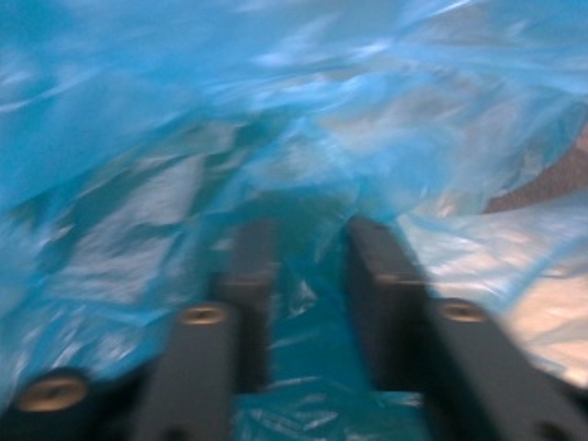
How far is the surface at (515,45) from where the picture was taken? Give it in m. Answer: 0.166 m
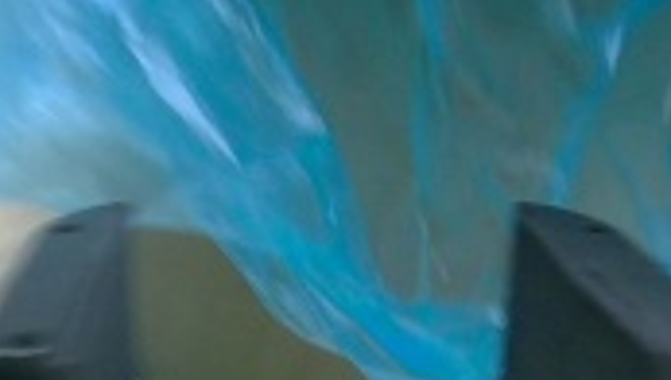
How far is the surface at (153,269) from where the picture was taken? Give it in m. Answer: 0.195 m
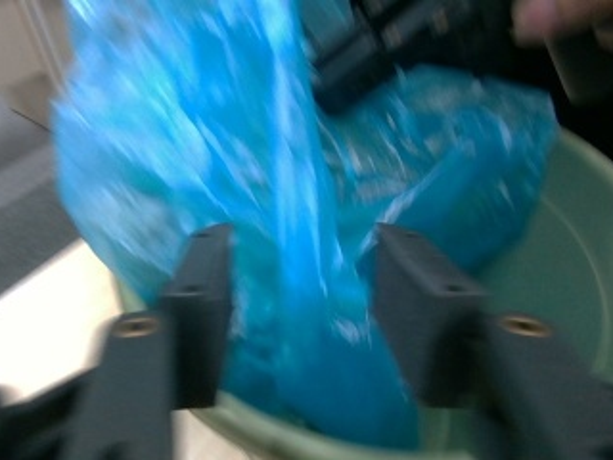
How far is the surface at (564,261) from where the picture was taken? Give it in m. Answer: 0.214 m
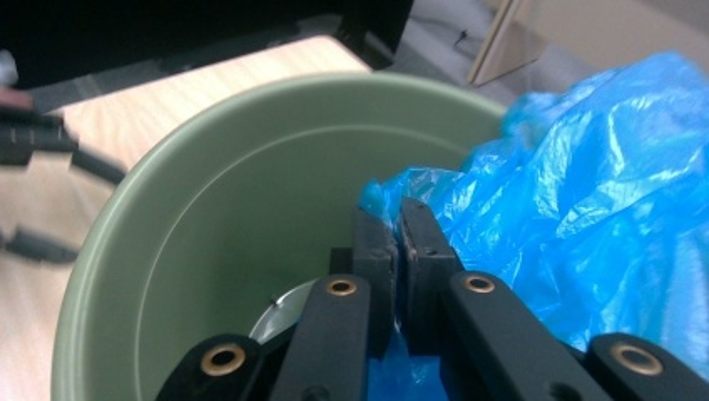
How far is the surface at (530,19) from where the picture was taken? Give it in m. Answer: 1.406 m
